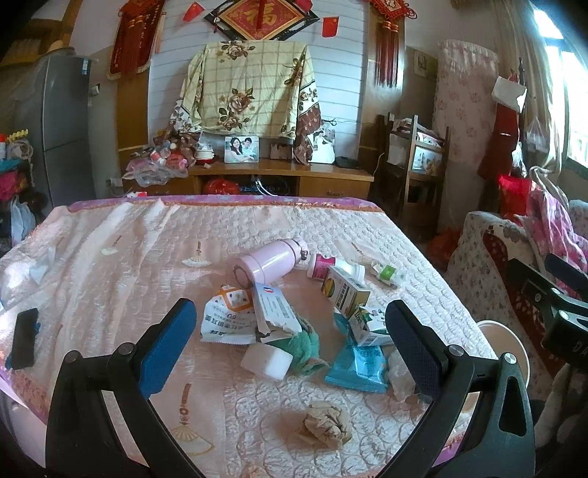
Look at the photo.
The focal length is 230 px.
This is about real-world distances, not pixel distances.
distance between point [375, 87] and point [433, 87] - 0.661 meters
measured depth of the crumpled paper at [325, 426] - 0.171 meters
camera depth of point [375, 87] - 1.420 meters
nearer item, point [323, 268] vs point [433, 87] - point [323, 268]
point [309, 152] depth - 1.563 meters
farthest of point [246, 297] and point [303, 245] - point [303, 245]
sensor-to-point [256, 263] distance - 0.370 meters
